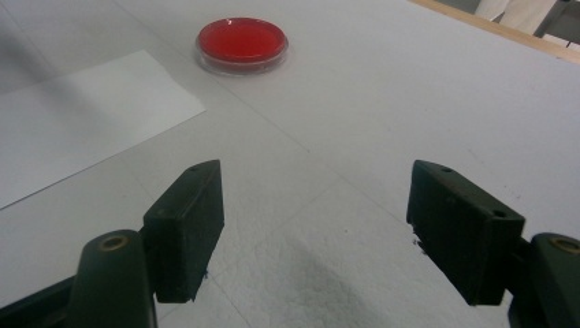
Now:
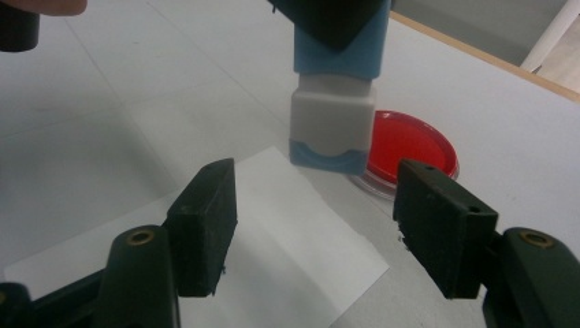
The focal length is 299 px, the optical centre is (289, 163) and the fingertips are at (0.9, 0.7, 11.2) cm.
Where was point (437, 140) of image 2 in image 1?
[268, 28]
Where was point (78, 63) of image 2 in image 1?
out of view
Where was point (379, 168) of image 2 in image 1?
[218, 53]
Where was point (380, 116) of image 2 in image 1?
[226, 24]
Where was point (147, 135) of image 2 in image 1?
[38, 48]
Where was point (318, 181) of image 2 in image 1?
[173, 68]
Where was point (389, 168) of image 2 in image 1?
[228, 53]
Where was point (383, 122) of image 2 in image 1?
[229, 27]
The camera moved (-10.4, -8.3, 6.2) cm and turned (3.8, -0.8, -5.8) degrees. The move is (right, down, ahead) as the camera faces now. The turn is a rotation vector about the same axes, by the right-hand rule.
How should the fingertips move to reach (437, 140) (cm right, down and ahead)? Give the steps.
Match in image 1: (268, 28)
Lens distortion: small
With the camera's turn undone = (268, 28) rotated by (-3.8, 0.8, 5.8) degrees = (285, 50)
Parallax in x = 285 - 437 = -152 px
Pixels from centre = 285 - 289 = -4 px
Depth = (focal length × move right - pixels from centre × move ahead) / parallax = (299 × (-10.4) - (-4) × 6.2) / (-152) = (-3109.6 - (-24.8)) / (-152) = -3084.8 / (-152) = 20.3 cm
Right of the camera = (x - centre x) × depth / focal length = (437 - 289) × 20.3 / 299 = 10.0 cm
Down from the camera = (y - centre y) × depth / focal length = (140 - 163) × 20.3 / 299 = -1.6 cm
Offset = (right, down, depth) - fingertips = (10.0, -1.6, 20.3) - (0.9, 0.7, 11.2) = (9.1, -2.3, 9.1) cm
If I closed now, would that point be between the fingertips? no
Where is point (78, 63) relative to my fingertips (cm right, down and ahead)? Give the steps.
Match in image 1: out of view, so can't triangulate
Depth by eye ≈ 24.7 cm
Right of the camera ≈ -17.7 cm
Down from the camera ≈ -8.4 cm
Offset = (right, down, depth) - fingertips = (-17.7, -8.4, 24.7) - (0.9, 0.7, 11.2) = (-18.6, -9.1, 13.5) cm
If I closed now, would that point be between the fingertips? no
